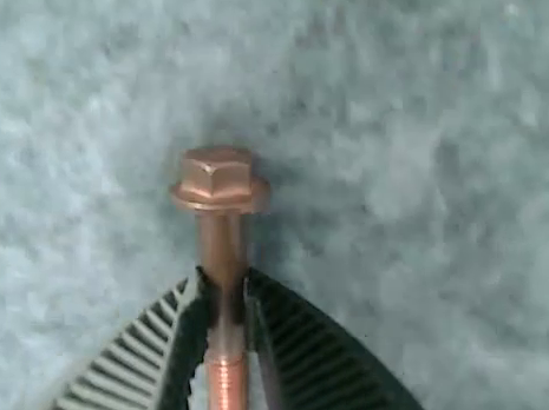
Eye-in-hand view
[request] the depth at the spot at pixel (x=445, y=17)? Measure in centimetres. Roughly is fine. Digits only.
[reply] 12
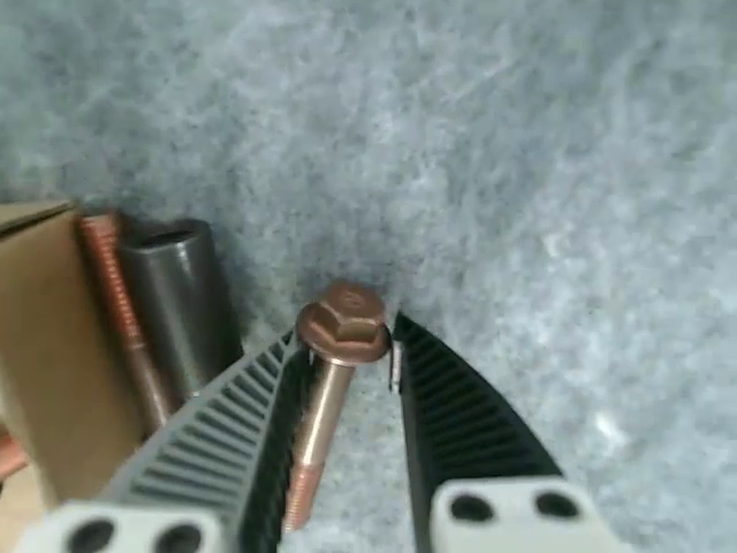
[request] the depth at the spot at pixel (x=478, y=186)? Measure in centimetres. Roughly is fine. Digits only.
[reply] 11
